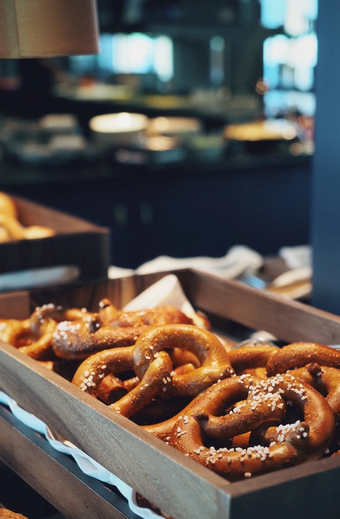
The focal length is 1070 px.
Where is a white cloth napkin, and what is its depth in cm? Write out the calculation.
Location: (202, 263)
Edges: (109, 270), (262, 260)
Span in pixels = sqrt((262 - 109)**2 + (270 - 260)**2) = 153 px
True span ~ 18.4 cm
Depth = focal length * true span / span in pixels = 1070 * 18.4 / 153 = 128.7 cm
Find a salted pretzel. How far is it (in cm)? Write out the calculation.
Location: (249, 417)
Edges: (168, 436), (333, 417)
Span in pixels = sqrt((333 - 168)**2 + (436 - 417)**2) = 166 px
True span ~ 12.3 cm
Depth = focal length * true span / span in pixels = 1070 * 12.3 / 166 = 79.3 cm
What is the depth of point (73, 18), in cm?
89.5
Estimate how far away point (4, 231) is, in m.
1.199
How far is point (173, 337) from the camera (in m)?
0.864
